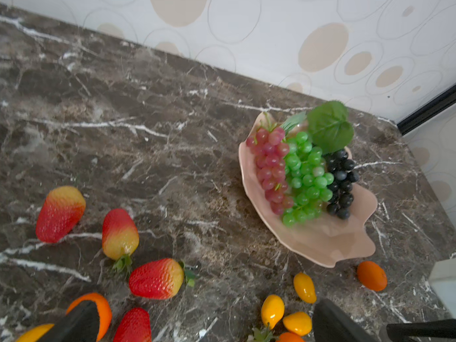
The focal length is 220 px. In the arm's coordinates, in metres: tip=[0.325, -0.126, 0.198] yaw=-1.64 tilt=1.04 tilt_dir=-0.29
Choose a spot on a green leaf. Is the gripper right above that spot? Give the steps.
Green leaf: pixel (330, 125)
Spot straight below the gripper: (147, 323)
Gap right in the image ≈ 0.246 m
Gap up in the image ≈ 0.254 m
Image right, in the arm's axes = (cos(yaw), sin(yaw)) = (cos(-1.64), sin(-1.64)) = (-0.069, -0.998)
Image up, in the arm's axes = (-sin(yaw), cos(yaw)) = (0.998, -0.069)
Move = gap right · image right + gap up · image up = 0.246 · (-0.069, -0.998) + 0.254 · (0.998, -0.069) = (0.237, -0.263) m
Goal = tip + move = (0.325, -0.126) + (0.237, -0.263) = (0.562, -0.389) m
Length of the move = √(0.237² + (-0.263)²) = 0.354 m
Lined up (within 0.02 m)? 0.354 ≥ 0.02, so no
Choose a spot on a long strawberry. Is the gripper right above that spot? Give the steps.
Long strawberry: pixel (130, 340)
Spot straight below the gripper: (147, 323)
Gap right in the image ≈ -0.015 m
Gap up in the image ≈ -0.013 m
Image right, in the arm's axes = (cos(yaw), sin(yaw)) = (cos(-1.64), sin(-1.64)) = (-0.069, -0.998)
Image up, in the arm's axes = (-sin(yaw), cos(yaw)) = (0.998, -0.069)
Move = gap right · image right + gap up · image up = -0.015 · (-0.069, -0.998) + (-0.013) · (0.998, -0.069) = (-0.012, 0.016) m
Goal = tip + move = (0.325, -0.126) + (-0.012, 0.016) = (0.313, -0.110) m
Length of the move = √((-0.012)² + 0.016²) = 0.02000 m
Lined up (within 0.02 m)? 0.02000 ≥ 0.02, so no
